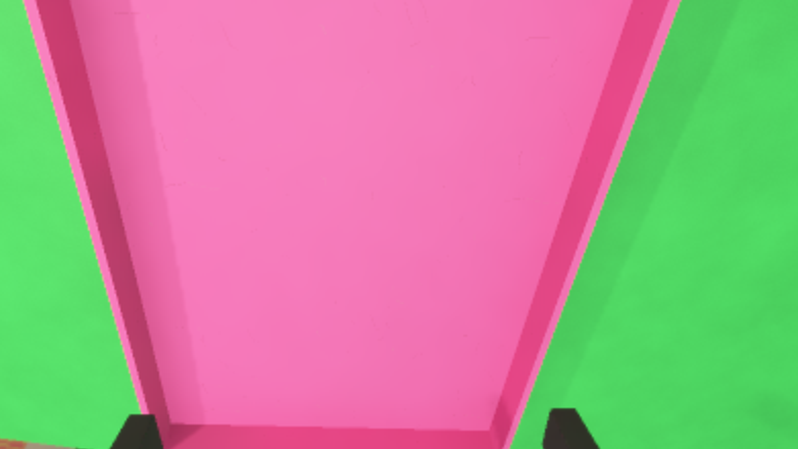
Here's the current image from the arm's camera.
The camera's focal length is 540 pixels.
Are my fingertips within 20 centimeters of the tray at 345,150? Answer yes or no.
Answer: Yes.
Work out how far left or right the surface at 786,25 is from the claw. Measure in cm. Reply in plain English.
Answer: Something like 16.1 centimeters right.
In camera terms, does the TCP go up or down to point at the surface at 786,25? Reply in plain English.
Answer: Move up in the image.
